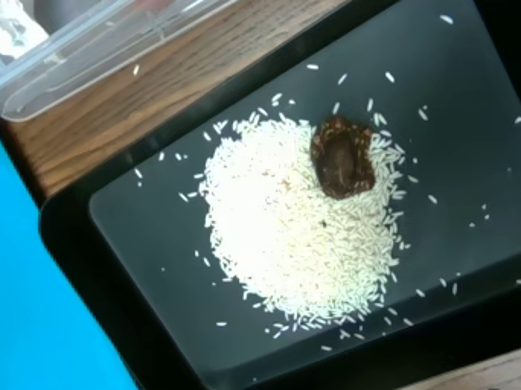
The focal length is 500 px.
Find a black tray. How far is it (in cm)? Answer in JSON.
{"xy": [233, 381], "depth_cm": 34.2}
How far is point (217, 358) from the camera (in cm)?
33.9
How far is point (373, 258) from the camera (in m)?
0.285
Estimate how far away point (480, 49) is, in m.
0.237
